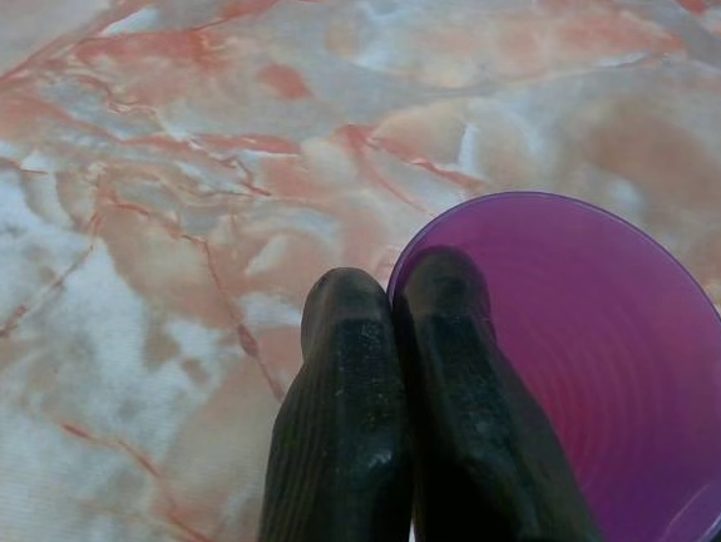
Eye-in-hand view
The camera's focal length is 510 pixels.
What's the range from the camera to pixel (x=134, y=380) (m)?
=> About 0.172 metres
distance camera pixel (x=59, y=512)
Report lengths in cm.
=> About 15.2 centimetres
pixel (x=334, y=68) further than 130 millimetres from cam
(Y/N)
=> Y
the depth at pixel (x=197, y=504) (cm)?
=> About 15.8 centimetres
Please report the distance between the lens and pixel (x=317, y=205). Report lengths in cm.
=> About 21.4 centimetres
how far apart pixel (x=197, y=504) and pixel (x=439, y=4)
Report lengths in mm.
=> About 277 millimetres
